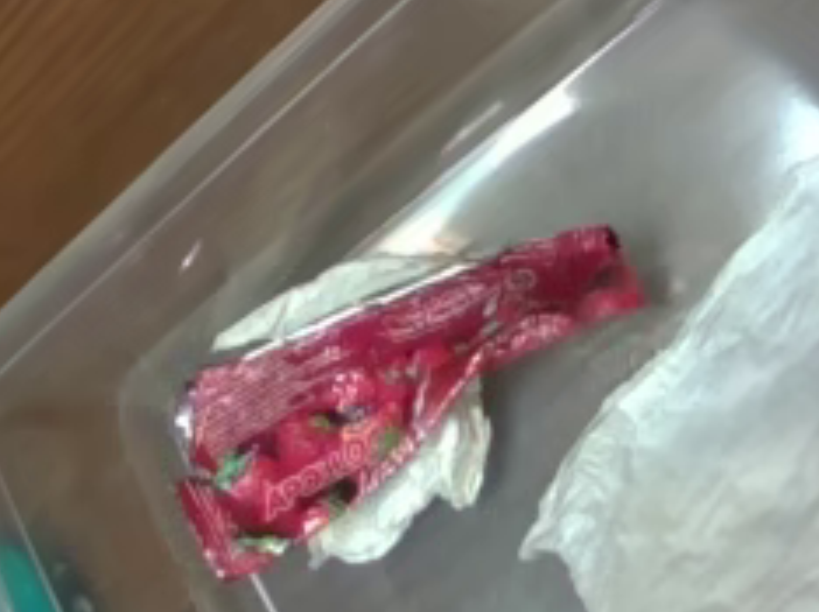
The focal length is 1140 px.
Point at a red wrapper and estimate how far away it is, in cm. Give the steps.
Position in the image: (316, 414)
Edges: (184, 501), (595, 227)
Span in pixels = sqrt((595 - 184)^2 + (501 - 227)^2) = 494 px
Actual span: about 13.3 cm
Depth = focal length * actual span / span in pixels = 1140 * 13.3 / 494 = 30.7 cm
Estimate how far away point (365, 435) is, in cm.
31.1
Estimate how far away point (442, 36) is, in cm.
30.8
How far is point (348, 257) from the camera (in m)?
0.362
